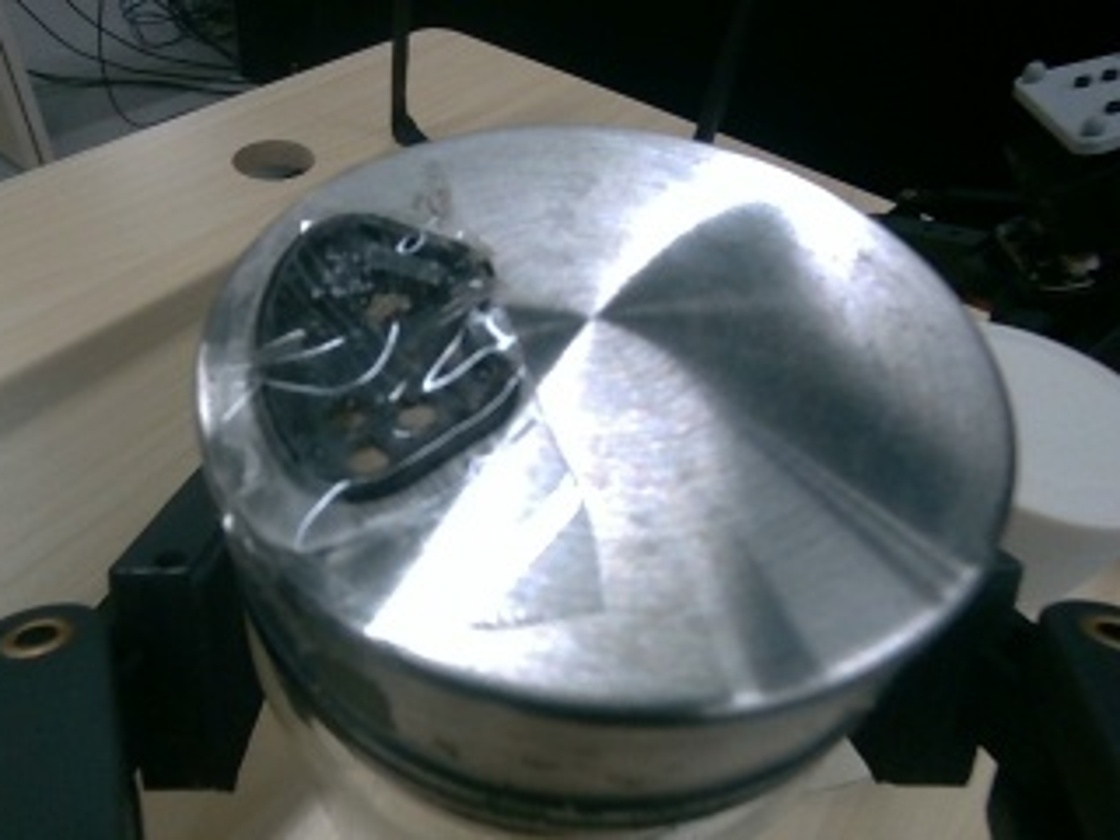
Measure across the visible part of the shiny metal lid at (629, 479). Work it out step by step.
Physical span ~ 6.7 cm
Opposite edges: (208, 479), (1009, 479)
Span in pixels = 1009 - 208 = 801 px
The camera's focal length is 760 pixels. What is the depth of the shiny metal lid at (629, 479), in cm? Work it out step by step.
Depth = focal length * physical span / span in pixels = 760 * 6.7 / 801 = 6.4 cm
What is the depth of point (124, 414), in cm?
32.6
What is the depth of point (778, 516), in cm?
6.2
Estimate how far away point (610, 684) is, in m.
0.05
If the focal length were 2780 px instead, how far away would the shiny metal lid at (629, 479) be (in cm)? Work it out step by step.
Depth = focal length * physical span / span in pixels = 2780 * 6.7 / 801 = 23.3 cm
